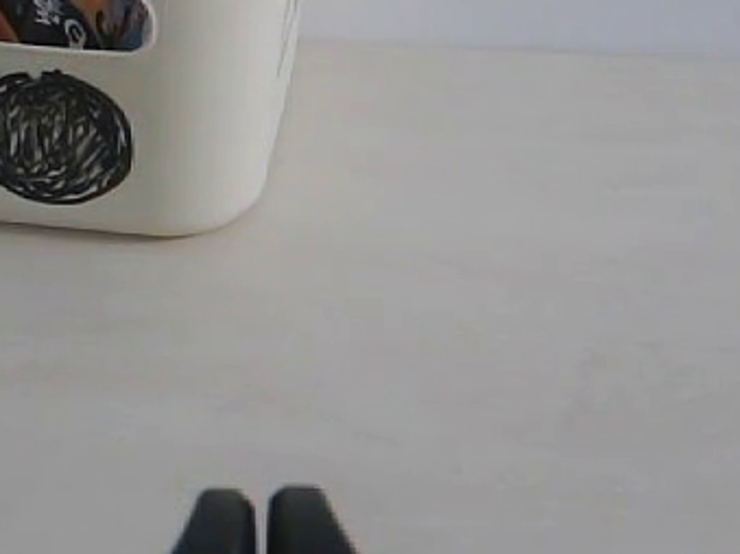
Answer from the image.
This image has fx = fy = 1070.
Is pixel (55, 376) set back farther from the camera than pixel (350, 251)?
No
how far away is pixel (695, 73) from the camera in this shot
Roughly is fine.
67 cm
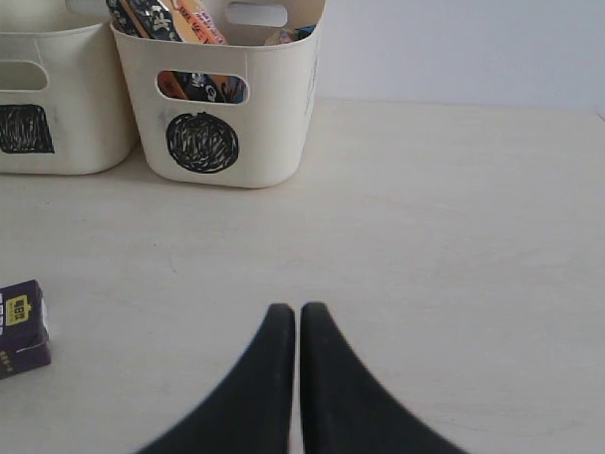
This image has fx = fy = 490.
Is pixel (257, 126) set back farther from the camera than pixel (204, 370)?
Yes
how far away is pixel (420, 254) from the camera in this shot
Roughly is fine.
41 cm
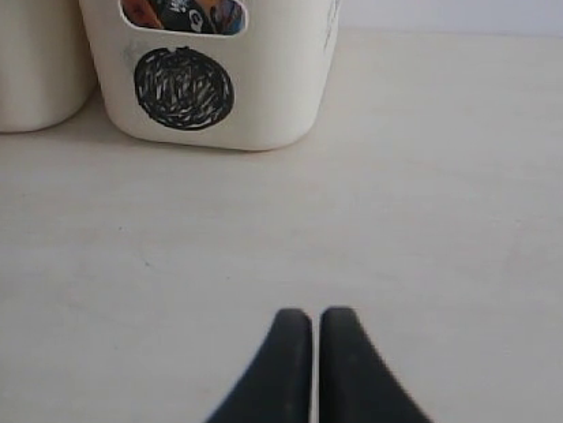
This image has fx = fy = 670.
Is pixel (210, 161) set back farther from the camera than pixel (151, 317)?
Yes
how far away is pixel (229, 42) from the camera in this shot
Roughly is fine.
42 cm
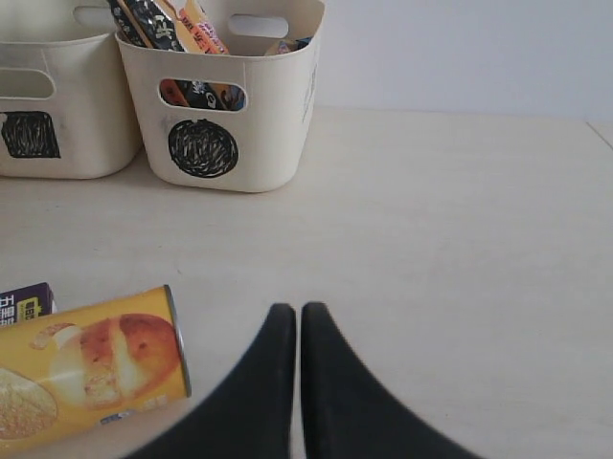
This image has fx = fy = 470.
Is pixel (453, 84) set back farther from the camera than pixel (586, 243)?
Yes
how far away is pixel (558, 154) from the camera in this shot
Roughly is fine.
57 cm
